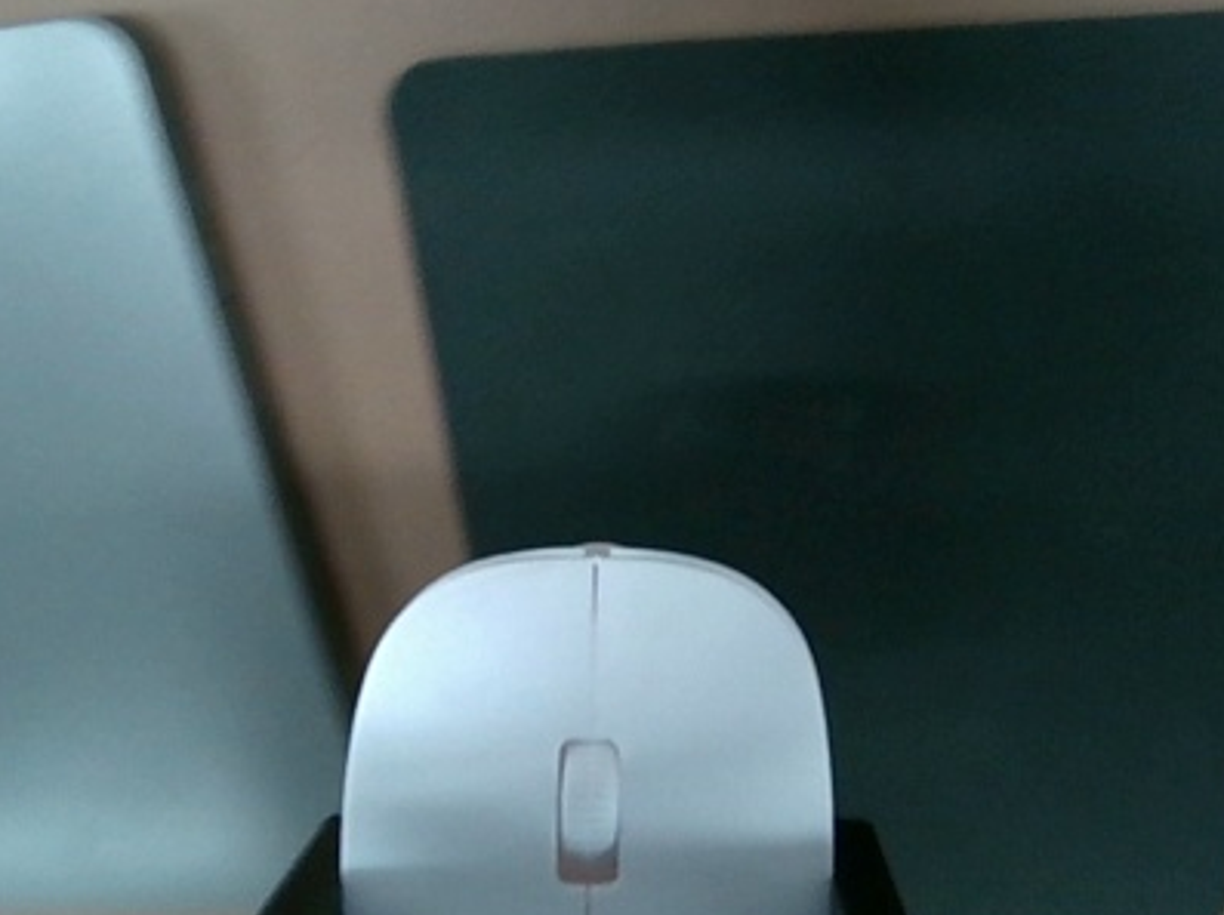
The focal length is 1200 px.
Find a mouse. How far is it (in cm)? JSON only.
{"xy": [587, 864], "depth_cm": 13.9}
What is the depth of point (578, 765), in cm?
14.1
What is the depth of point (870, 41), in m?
0.198
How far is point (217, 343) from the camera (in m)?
0.226
